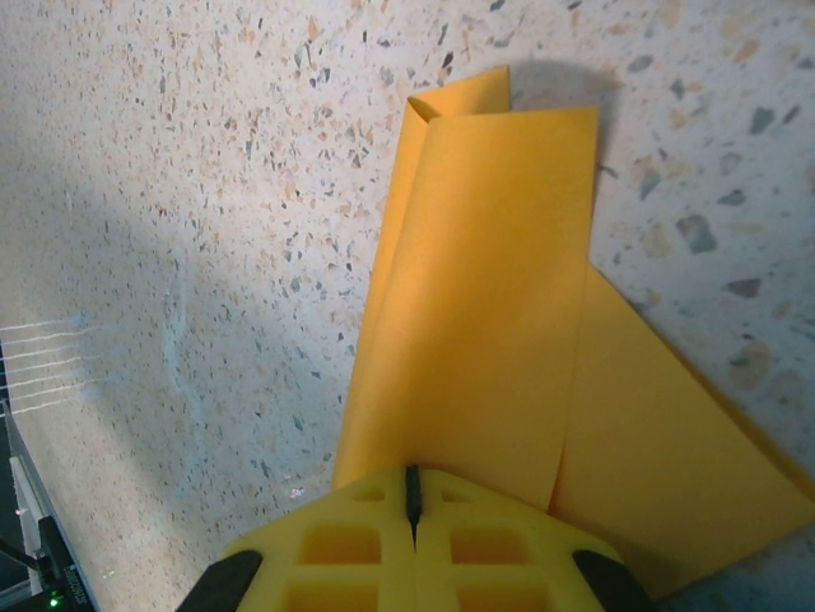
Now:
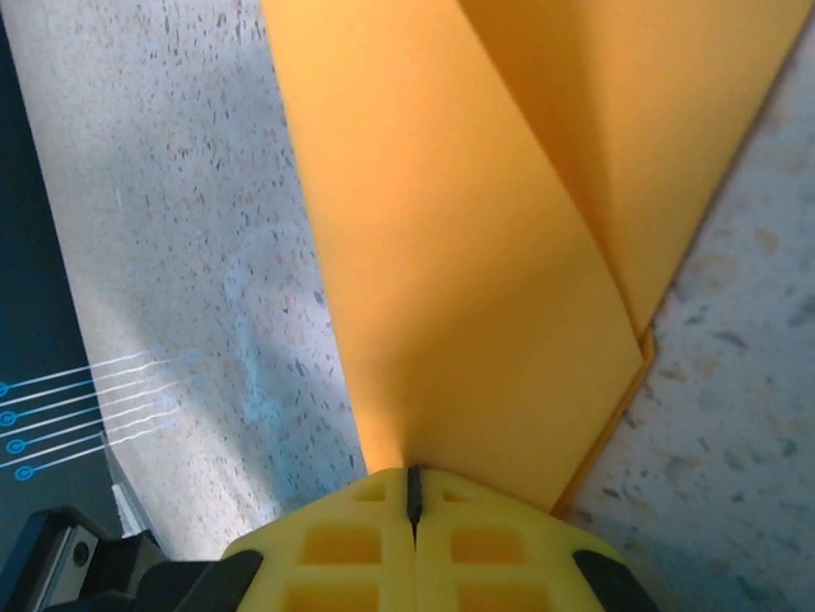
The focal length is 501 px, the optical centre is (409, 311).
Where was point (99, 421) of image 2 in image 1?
[4, 388]
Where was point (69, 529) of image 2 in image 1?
out of view
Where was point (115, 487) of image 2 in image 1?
[13, 459]
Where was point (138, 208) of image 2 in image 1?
[93, 226]
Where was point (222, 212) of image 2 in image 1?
[198, 291]
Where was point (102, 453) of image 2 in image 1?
[3, 421]
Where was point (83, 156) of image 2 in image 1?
[27, 134]
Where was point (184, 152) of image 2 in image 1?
[161, 212]
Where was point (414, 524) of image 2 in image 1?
on the gripper
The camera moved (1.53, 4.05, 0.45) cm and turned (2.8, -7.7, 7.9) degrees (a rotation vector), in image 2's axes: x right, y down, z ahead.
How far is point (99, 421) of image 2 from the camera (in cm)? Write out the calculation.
Match in image 1: (4, 388)
Lens distortion: small
Corrected for the turn = (4, 388) rotated by (-2.8, 7.7, -7.9) degrees = (116, 452)
Parallax in y = 452 - 421 = 31 px
Pixels from centre = 452 - 311 = 141 px
Depth = (focal length * move down - pixels from centre * move ahead) / parallax = (501 * 4.05 - 141 * 0.45) / 31 = (2029.05 - 63.45) / 31 = 1965.6 / 31 = 63.4 cm
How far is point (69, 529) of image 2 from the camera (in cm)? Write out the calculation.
Match in image 1: out of view, so can't triangulate
Depth by eye ≈ 13.4 cm
